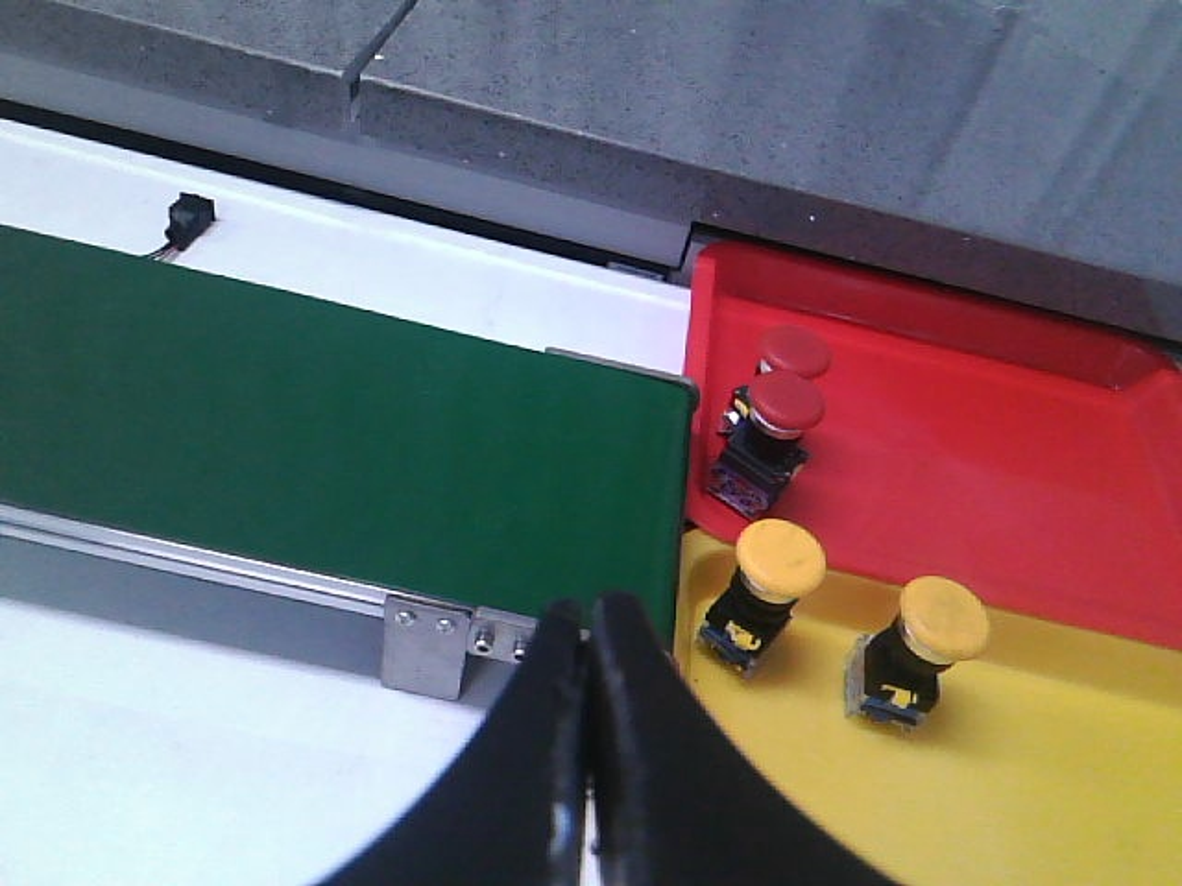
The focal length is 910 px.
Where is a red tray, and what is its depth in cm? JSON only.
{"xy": [994, 443], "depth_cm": 56.2}
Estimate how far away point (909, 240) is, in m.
0.560
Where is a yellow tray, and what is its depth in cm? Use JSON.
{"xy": [1040, 776], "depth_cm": 41.3}
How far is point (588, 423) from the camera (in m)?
0.420
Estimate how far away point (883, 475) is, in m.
0.526
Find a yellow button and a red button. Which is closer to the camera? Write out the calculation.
Yellow button: at (778, 552), depth ≈ 38.0 cm
Red button: at (795, 349), depth ≈ 46.9 cm
Depths: 38.0 < 46.9
Closer to the camera: yellow button
